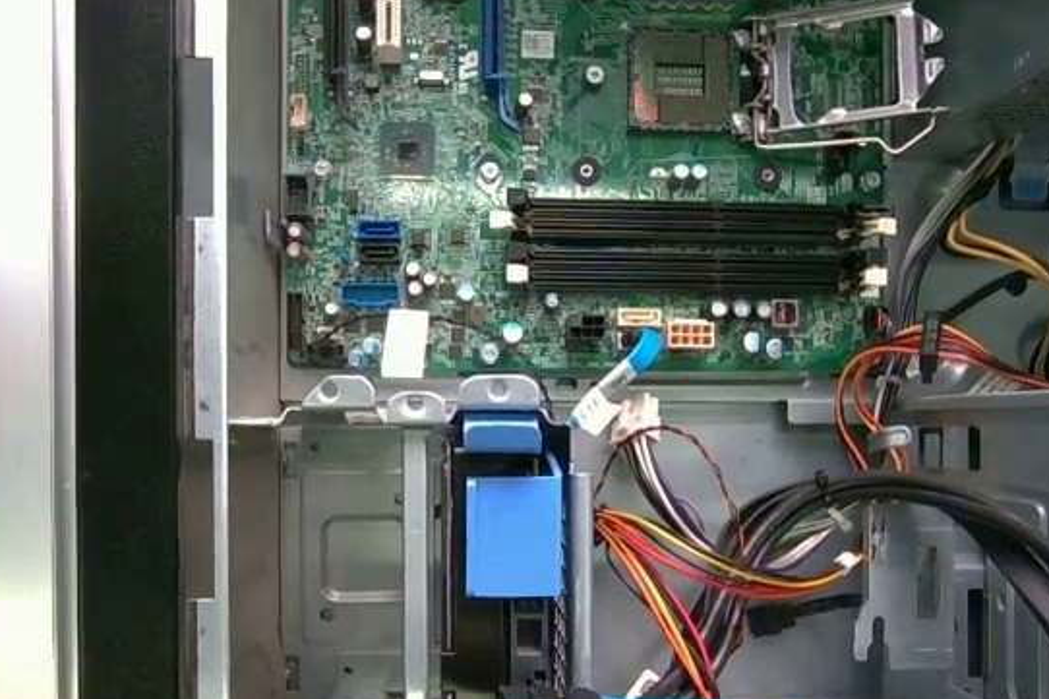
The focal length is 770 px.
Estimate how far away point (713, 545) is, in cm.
29.7
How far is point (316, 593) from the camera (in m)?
0.322
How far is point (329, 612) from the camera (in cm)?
32.2
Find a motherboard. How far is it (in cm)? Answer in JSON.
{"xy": [523, 161], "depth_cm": 31.2}
